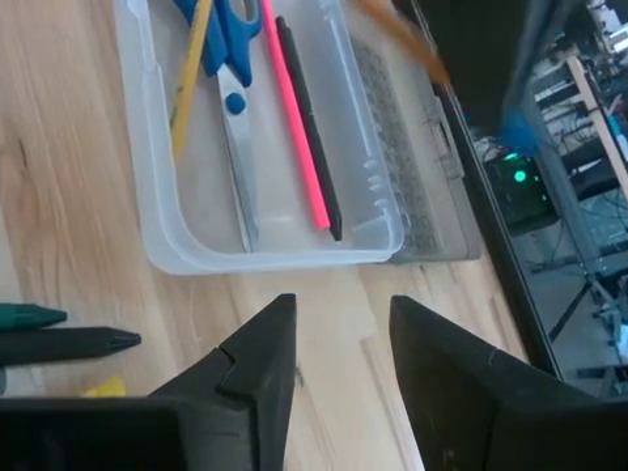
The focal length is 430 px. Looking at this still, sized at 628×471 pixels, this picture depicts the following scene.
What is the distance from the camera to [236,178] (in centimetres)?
20.4

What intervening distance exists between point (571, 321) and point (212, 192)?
141.98 inches

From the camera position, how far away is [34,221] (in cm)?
13.9

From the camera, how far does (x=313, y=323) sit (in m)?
0.22

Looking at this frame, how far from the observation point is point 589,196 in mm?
2618

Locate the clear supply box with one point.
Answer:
(266, 249)

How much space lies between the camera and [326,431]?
0.661 ft

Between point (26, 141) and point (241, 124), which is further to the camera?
point (241, 124)

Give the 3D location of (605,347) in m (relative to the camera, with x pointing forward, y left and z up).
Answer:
(3.483, -2.377, -0.915)

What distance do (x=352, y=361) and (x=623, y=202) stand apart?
2.92m

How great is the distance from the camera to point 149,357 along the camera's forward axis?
0.499 feet

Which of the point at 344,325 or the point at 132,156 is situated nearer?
the point at 132,156

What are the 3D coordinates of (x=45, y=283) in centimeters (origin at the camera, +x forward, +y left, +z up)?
(13.5, 8.7, -1.5)

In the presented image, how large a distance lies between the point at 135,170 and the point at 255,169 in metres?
0.07

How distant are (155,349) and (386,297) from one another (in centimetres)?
15.9

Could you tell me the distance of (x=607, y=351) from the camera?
3.48 m

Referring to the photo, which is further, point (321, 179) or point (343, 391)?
point (321, 179)

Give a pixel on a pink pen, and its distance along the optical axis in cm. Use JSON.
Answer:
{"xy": [297, 118], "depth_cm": 24.3}

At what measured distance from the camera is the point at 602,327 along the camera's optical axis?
3.56 metres
